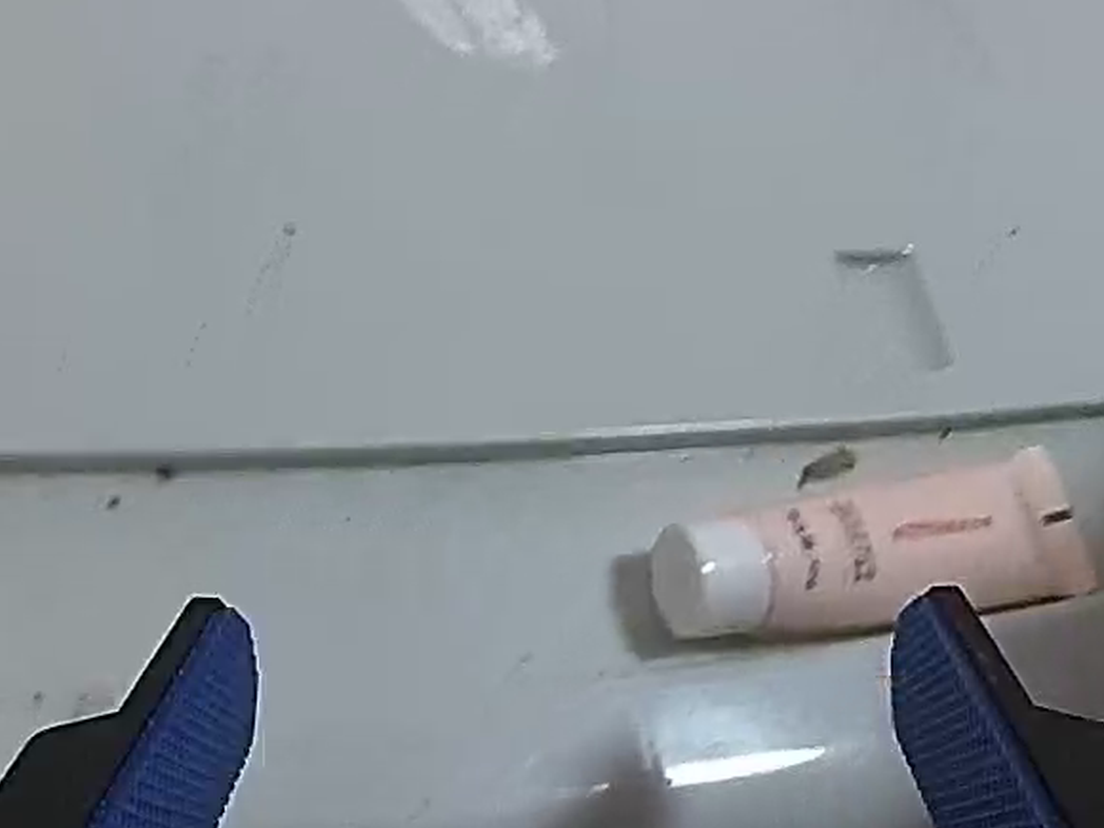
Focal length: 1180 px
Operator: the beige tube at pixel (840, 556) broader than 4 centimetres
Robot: No.
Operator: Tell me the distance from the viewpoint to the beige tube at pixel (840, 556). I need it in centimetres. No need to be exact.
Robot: 17 centimetres.
